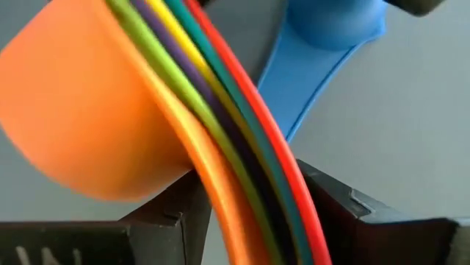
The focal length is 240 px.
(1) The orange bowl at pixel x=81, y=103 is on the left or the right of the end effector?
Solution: left
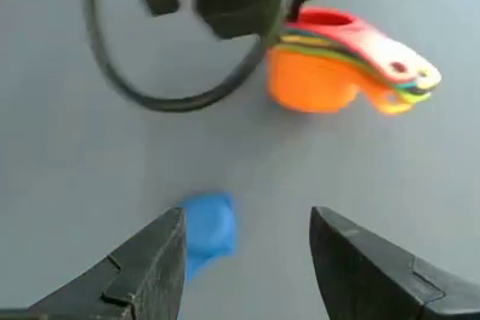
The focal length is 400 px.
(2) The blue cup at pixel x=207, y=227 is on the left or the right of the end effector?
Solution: left
